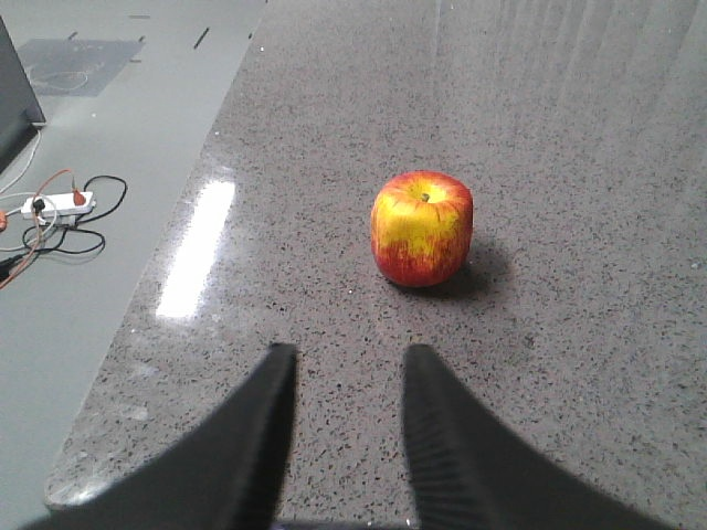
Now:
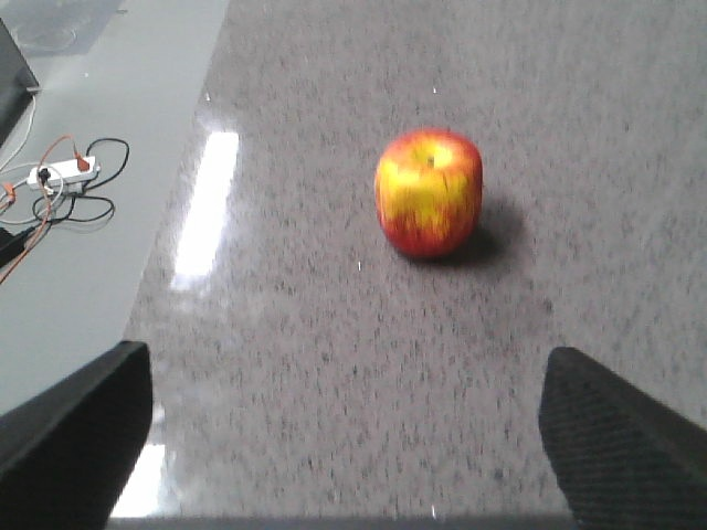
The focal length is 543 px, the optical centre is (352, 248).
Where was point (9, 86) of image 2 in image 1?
[16, 119]
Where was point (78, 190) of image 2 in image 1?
[71, 223]
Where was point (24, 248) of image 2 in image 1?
[9, 275]
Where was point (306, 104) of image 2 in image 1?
[311, 145]
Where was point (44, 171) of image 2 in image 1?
[39, 202]
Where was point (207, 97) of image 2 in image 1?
[216, 133]
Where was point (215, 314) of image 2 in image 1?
[206, 326]
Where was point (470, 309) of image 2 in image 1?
[454, 339]
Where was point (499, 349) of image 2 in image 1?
[481, 377]
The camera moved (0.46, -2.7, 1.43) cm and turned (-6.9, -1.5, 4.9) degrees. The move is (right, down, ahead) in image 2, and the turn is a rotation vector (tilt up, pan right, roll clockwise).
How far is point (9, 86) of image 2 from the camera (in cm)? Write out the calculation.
Match in image 1: (16, 119)
Lens distortion: small
Corrected for the turn = (16, 119) rotated by (6.9, 1.5, -4.9) degrees = (12, 80)
Parallax in y = 80 - 86 = -6 px, too small to triangulate
Depth ≈ 206.1 cm
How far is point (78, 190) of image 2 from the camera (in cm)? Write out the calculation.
Match in image 1: (71, 223)
Lens distortion: small
Corrected for the turn = (71, 223) rotated by (6.9, 1.5, -4.9) degrees = (82, 181)
Parallax in y = 181 - 190 = -9 px, too small to triangulate
Depth ≈ 178.2 cm
